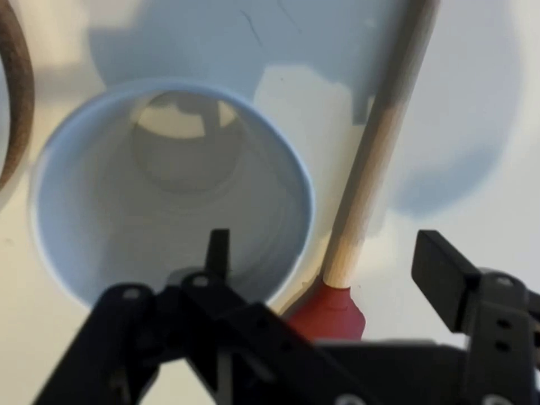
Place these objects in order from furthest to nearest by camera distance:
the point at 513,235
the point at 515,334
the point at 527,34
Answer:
the point at 513,235
the point at 527,34
the point at 515,334

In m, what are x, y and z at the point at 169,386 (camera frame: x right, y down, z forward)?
(-0.073, 0.134, 0.296)

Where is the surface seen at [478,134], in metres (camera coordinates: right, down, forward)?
(0.124, -0.040, 0.254)

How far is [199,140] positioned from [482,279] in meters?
0.159

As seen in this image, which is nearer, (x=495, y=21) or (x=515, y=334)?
(x=515, y=334)

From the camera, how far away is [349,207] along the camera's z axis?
25.7 centimetres

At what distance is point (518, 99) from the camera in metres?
0.249

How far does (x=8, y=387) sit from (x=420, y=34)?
0.346 m

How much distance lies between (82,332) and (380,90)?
200 millimetres

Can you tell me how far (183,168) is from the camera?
0.775 feet

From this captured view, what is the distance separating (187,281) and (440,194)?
199 millimetres

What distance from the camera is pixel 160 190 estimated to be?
23.6cm

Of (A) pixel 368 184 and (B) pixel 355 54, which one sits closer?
(B) pixel 355 54

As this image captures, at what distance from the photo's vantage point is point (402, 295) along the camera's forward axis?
0.290 m

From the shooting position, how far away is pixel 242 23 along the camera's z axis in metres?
0.214

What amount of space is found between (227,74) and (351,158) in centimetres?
8.8

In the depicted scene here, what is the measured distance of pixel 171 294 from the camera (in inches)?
4.66

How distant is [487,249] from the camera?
28.5 centimetres

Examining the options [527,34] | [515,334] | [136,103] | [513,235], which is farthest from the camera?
[513,235]

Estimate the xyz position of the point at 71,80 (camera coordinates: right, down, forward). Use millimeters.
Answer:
(-105, -65, 213)

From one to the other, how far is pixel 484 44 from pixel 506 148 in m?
0.065

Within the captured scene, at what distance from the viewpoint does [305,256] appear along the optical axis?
0.886 feet

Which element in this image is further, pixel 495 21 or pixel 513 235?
pixel 513 235
